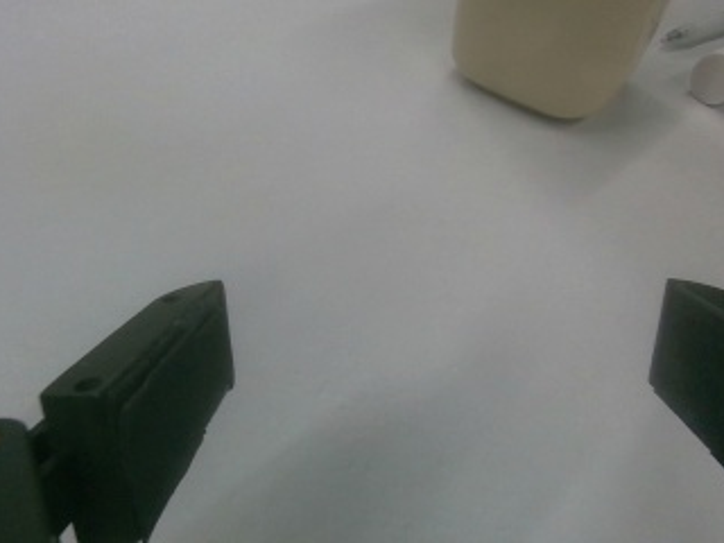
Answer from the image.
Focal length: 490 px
Determine whether point (x=320, y=69) or point (x=598, y=157) is closer to the camera. Format: JSON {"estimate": "point (x=598, y=157)"}
Determine whether point (x=236, y=35) is positioned at a distance of less than 21 centimetres from the camera. Format: JSON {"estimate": false}
How far back from the lens is point (x=494, y=512), in cm? Format: JSON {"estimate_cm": 12.5}
I need to know which of point (x=222, y=59) and point (x=272, y=134) is farther from the camera. Format: JSON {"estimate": "point (x=222, y=59)"}
How long would a straight line from point (x=236, y=35) to point (x=320, y=69) be, in cm? Format: JSON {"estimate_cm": 5.7}
In this image, is point (x=548, y=168) over 40 centimetres away from the camera? Format: JSON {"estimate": false}
